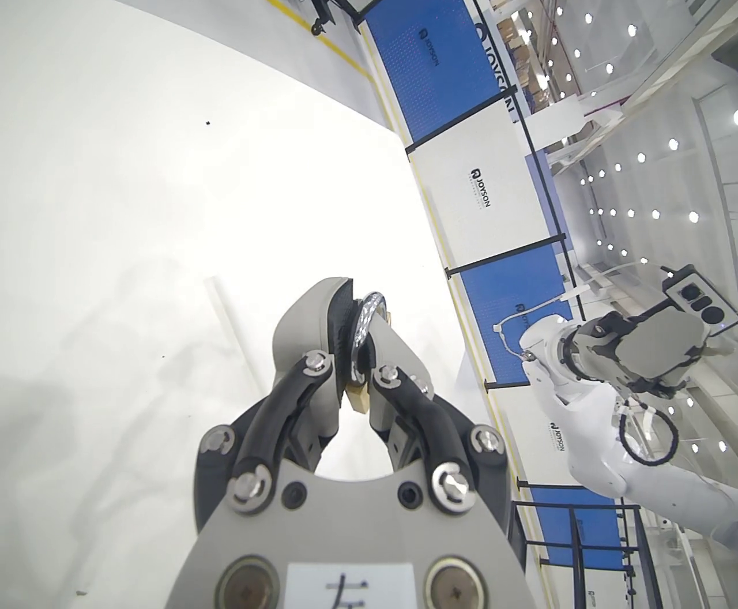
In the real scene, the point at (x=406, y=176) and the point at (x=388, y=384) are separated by 27 inches, point to point.
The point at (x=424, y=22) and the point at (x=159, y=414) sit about 152 inches from each other.
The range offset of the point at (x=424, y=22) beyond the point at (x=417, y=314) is 81 inches.
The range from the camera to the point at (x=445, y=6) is 96 inches.
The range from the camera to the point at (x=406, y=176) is 26 inches.
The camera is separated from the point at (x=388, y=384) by 3 inches.
